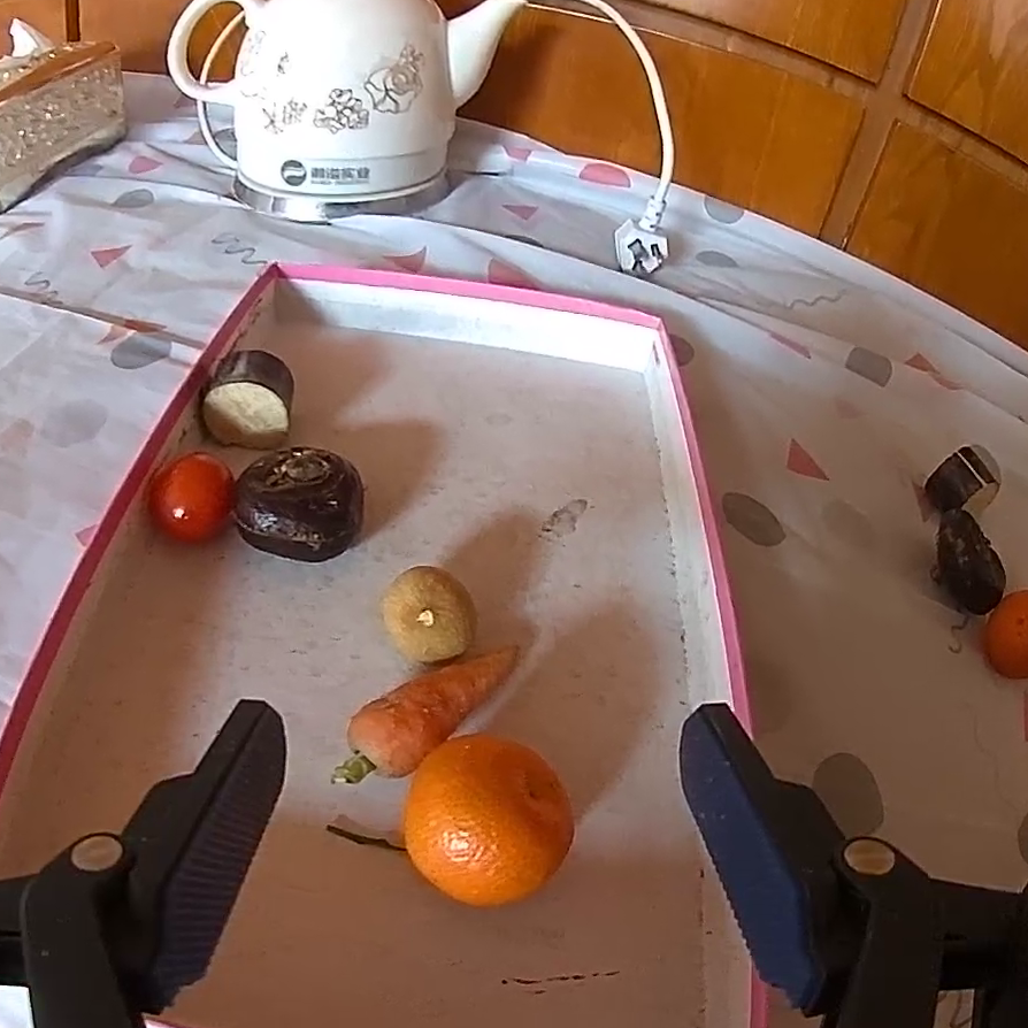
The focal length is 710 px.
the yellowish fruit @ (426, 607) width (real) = 0.026m
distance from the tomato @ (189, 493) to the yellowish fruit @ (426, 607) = 0.084m
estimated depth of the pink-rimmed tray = 0.284m
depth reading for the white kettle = 0.349m
